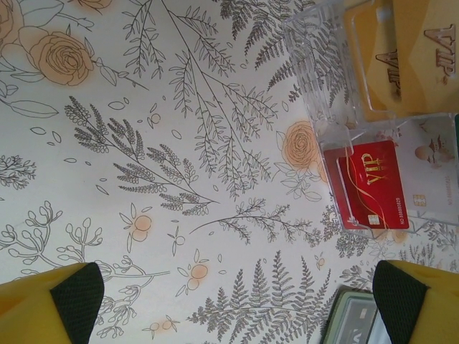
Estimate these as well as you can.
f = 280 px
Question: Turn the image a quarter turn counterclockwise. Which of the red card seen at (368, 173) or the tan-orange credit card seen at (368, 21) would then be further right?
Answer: the red card

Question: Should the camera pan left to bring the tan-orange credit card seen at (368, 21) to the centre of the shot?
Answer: no

